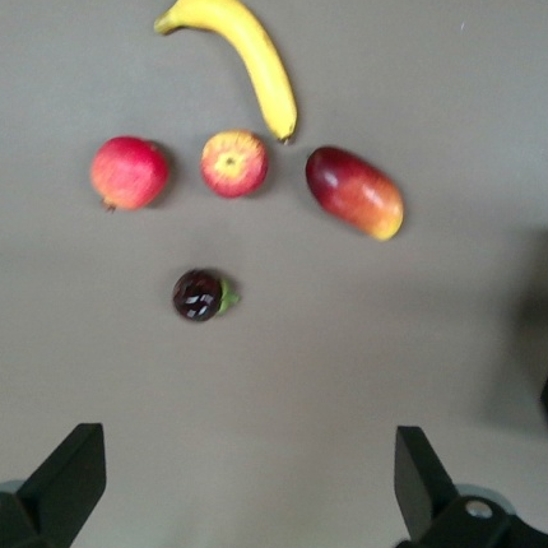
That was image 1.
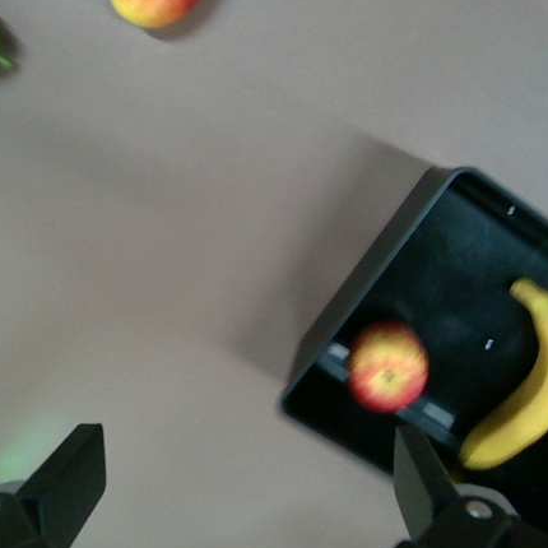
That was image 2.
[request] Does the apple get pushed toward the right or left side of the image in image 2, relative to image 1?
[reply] right
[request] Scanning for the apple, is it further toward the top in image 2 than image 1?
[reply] no
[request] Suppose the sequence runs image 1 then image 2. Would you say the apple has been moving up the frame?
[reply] no
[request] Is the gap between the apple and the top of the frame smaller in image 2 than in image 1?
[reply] no
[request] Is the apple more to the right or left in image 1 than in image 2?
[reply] left
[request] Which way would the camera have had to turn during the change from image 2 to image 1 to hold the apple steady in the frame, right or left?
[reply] left
